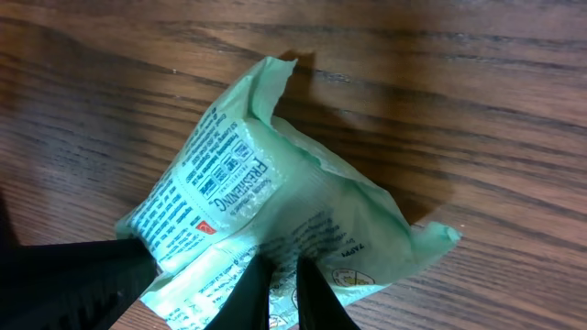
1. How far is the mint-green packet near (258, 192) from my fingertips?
Around 3.3 centimeters
